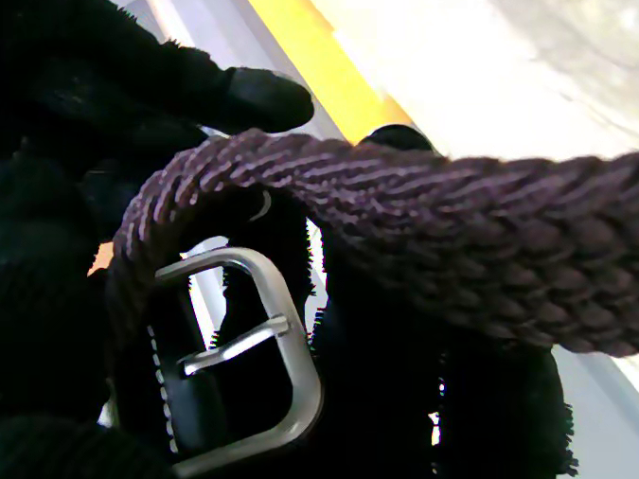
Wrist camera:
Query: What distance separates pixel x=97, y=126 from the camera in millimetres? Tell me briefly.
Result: Roughly 131 mm.
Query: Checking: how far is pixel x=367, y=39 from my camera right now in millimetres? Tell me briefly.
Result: Close to 513 mm.
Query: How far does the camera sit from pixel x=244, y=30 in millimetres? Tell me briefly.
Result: I'd say 637 mm.
